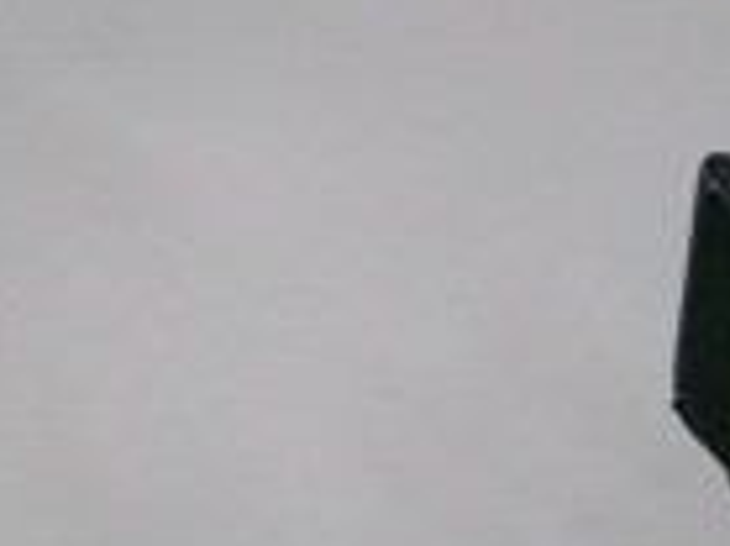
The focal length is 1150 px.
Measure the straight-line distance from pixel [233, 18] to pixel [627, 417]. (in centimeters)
around 21.9 cm
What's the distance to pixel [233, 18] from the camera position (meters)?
around 0.421 m
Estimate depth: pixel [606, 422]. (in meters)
around 0.281 m
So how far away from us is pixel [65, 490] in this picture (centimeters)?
around 25.7 cm
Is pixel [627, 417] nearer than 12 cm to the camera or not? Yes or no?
no
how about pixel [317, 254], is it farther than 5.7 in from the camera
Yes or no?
yes
